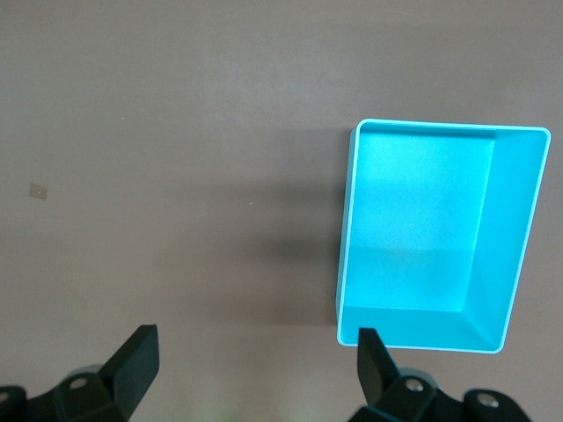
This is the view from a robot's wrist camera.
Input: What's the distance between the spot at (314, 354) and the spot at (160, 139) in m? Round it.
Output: The spot at (160, 139) lies at a distance from the spot at (314, 354) of about 0.45 m.
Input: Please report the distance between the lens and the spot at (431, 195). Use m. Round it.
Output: Looking through the camera, the spot at (431, 195) is about 0.54 m away.
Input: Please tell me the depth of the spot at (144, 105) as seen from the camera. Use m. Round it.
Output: The spot at (144, 105) lies at roughly 0.52 m from the camera.
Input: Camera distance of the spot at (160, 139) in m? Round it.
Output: The distance between the lens and the spot at (160, 139) is 0.53 m.
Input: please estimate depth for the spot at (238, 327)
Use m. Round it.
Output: Measured from the camera, the spot at (238, 327) is 0.60 m away.
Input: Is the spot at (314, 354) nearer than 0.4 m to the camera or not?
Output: nope
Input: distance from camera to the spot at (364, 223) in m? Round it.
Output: The depth at the spot at (364, 223) is 0.55 m.
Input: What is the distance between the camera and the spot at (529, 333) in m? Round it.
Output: The range from the camera to the spot at (529, 333) is 0.59 m.
